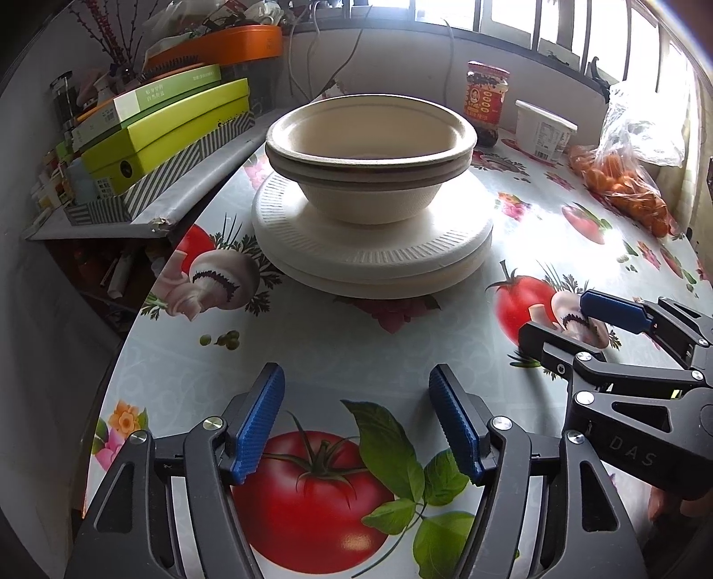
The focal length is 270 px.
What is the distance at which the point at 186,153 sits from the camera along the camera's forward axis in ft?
0.924

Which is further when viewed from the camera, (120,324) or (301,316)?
(120,324)

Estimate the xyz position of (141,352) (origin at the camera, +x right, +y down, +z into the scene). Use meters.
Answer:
(-0.128, 0.032, 0.125)

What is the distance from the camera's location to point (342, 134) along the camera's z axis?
7.46 inches

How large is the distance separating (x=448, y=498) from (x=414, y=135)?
0.233 meters

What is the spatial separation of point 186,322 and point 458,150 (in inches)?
7.16

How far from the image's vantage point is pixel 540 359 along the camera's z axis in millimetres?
117

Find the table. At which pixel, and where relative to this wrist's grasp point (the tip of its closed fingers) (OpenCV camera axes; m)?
[366, 338], offset (0.006, -0.015, 0.010)

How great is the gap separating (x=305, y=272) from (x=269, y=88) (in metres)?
0.598

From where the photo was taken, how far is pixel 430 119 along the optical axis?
0.169 meters

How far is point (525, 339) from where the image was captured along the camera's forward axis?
0.128 m

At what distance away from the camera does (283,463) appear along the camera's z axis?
100mm

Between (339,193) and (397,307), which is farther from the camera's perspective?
(397,307)

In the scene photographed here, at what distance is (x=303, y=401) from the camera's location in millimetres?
119

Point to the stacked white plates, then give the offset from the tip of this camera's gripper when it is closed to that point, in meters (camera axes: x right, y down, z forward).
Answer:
(374, 254), offset (0.011, -0.060, 0.021)

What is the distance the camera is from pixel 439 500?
89 mm

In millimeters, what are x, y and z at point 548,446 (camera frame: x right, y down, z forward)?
(61, 46, 60)

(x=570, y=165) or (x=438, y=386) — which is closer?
(x=438, y=386)

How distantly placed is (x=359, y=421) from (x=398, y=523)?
0.166ft
